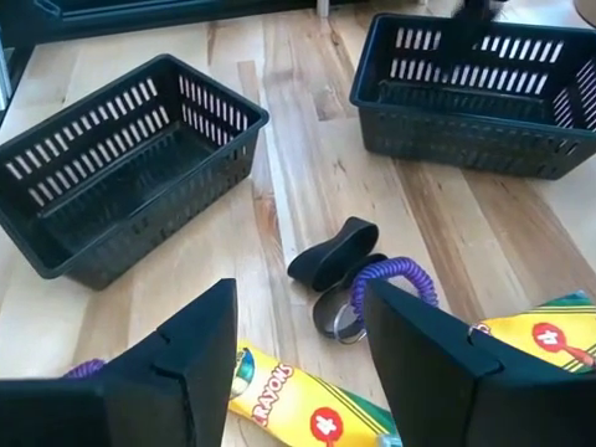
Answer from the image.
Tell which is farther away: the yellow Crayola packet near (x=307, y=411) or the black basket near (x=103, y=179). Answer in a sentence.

I'd go with the black basket.

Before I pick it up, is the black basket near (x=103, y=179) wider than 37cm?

no

